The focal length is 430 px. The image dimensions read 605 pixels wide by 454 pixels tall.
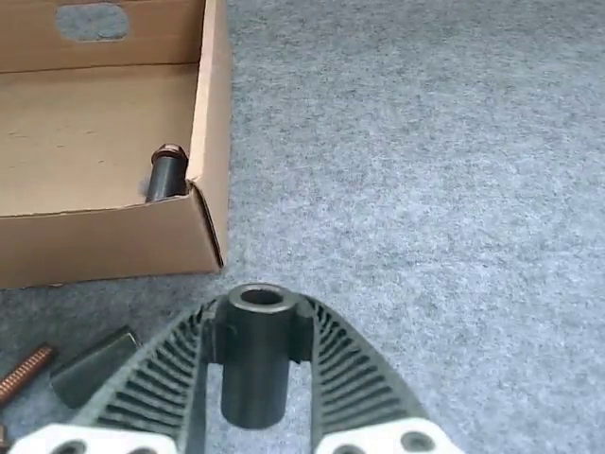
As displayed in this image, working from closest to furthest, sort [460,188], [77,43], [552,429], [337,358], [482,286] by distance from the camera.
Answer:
[337,358], [552,429], [482,286], [460,188], [77,43]

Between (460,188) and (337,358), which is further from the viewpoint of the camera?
(460,188)

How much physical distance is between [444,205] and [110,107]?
0.731 ft

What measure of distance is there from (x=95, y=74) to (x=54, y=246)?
186 mm

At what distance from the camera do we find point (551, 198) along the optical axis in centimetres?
24.1

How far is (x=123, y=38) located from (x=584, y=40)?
35.6cm

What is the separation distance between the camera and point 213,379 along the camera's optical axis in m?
0.175

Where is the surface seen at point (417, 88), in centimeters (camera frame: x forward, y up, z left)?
(30.1, 9.8, -7.6)

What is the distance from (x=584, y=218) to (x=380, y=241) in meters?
0.114

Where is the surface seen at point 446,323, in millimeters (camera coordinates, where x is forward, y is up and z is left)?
(196, -44, -63)

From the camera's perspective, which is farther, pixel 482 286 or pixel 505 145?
pixel 505 145

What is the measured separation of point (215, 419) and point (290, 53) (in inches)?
10.25

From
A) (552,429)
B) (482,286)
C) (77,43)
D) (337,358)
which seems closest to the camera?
(337,358)

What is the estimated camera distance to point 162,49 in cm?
30.4

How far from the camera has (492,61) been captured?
323 millimetres

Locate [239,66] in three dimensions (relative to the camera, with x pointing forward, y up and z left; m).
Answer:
(0.314, 0.118, 0.051)

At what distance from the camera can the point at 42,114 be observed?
0.917 feet

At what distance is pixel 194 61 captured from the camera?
0.312 m

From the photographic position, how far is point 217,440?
16.7 centimetres

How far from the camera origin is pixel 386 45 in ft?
1.096

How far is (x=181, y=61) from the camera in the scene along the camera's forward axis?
1.024ft

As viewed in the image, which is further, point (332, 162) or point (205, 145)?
point (332, 162)

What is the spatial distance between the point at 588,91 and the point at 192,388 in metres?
0.335
